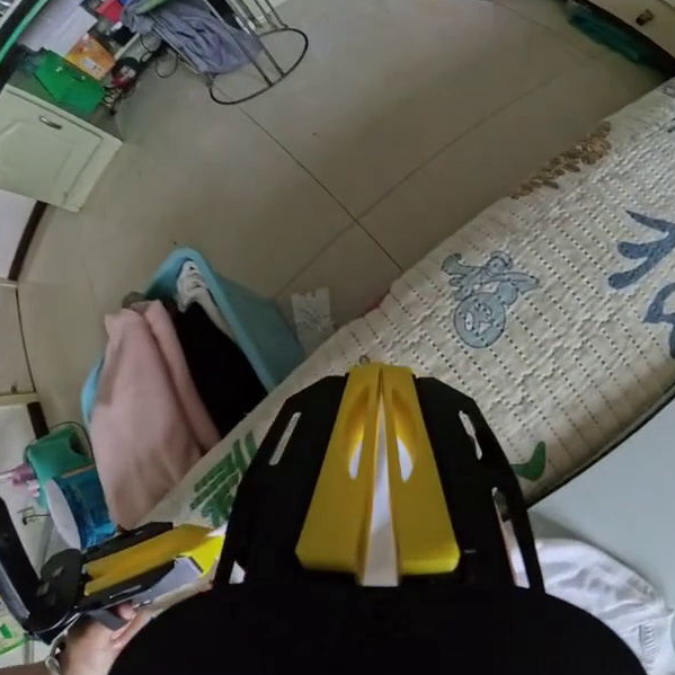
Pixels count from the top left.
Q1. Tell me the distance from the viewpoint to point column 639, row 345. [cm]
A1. Point column 639, row 345 sits about 15 centimeters away.

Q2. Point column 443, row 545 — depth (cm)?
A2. Estimated at 5 centimeters.

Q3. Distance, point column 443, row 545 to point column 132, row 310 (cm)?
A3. 54 centimeters or so.

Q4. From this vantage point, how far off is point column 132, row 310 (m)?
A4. Point column 132, row 310 sits about 0.45 meters away.

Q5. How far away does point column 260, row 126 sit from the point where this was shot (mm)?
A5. 862 millimeters.

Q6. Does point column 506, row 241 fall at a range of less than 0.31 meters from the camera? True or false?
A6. True.

